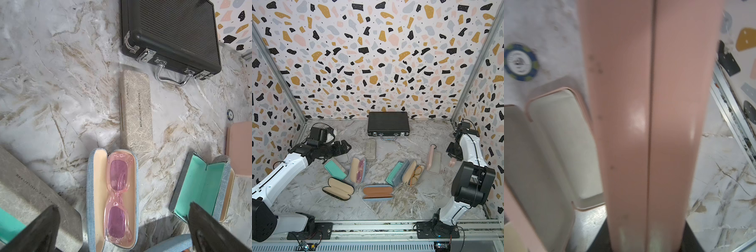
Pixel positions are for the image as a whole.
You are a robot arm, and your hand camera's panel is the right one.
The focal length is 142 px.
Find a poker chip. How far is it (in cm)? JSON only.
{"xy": [520, 62], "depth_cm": 17.6}
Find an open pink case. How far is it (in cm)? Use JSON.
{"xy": [522, 152], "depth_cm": 15.6}
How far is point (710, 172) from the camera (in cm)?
23.3
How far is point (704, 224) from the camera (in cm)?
25.5
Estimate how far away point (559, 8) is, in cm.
16.8
